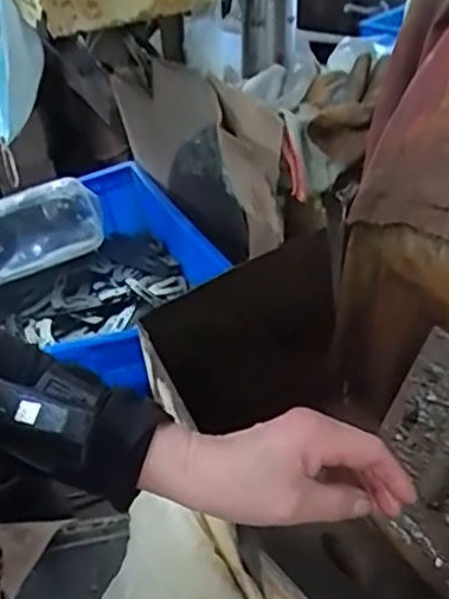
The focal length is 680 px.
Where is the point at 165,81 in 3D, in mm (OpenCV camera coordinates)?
(-73, -268, 857)

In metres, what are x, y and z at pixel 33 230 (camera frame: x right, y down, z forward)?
(-0.270, -0.096, 0.979)

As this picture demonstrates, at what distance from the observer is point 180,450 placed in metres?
0.398

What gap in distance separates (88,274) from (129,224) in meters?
0.126

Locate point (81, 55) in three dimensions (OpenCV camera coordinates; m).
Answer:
(-0.453, -0.770, 2.215)

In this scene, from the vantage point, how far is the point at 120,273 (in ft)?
3.100

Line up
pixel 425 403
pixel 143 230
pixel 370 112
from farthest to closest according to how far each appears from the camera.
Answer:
pixel 143 230 > pixel 370 112 > pixel 425 403

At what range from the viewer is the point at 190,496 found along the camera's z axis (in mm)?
387

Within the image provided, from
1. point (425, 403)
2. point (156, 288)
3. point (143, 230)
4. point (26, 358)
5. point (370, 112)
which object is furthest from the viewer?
point (143, 230)

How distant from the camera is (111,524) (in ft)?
3.895

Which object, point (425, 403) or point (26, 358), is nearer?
point (26, 358)

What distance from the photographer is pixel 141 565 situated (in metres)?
0.611

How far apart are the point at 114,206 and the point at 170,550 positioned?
60.5 centimetres

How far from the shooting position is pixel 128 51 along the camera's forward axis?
85.1 centimetres

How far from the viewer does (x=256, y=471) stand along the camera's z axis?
387 mm

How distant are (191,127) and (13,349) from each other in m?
0.527

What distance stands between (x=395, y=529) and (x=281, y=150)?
1.255ft

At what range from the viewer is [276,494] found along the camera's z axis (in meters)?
0.377

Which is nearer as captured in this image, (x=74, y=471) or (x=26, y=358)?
(x=74, y=471)

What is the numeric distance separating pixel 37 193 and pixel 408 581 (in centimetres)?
70.6

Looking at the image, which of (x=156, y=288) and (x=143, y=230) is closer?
(x=156, y=288)

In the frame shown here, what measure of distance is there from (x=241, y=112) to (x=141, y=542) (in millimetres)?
446

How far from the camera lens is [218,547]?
540mm
